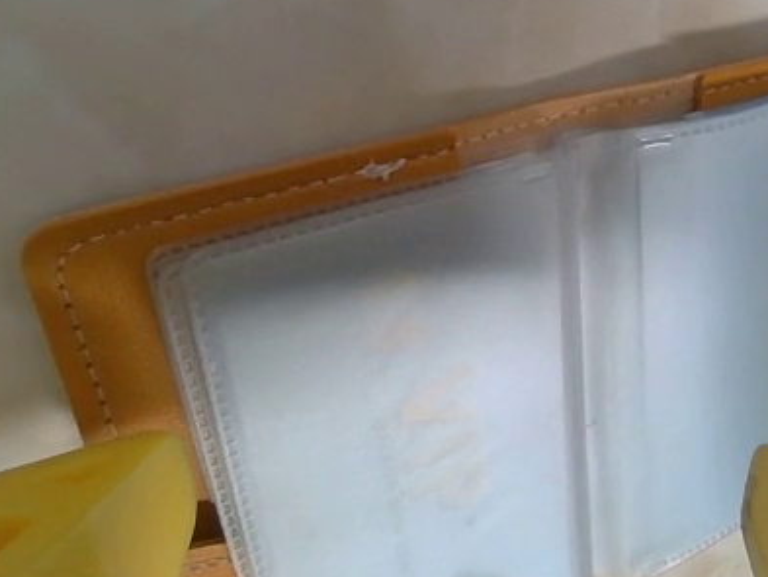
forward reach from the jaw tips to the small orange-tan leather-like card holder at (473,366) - 0.026 metres
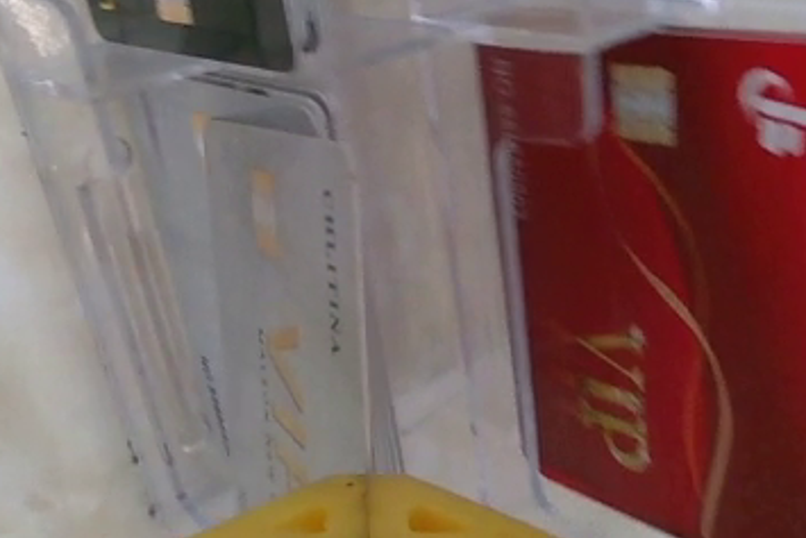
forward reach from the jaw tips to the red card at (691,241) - 0.038 metres
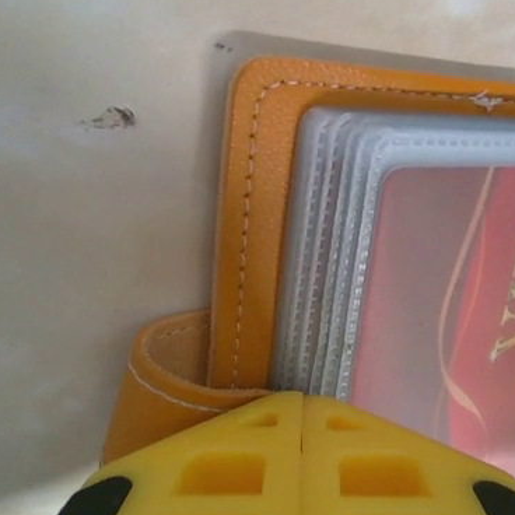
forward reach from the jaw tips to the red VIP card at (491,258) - 0.013 metres
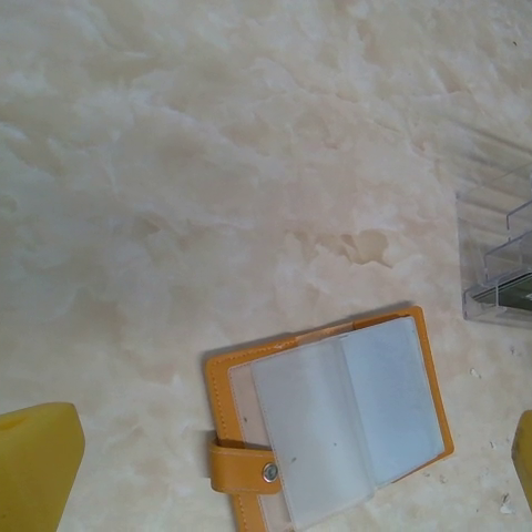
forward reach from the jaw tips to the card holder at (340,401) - 0.131 metres
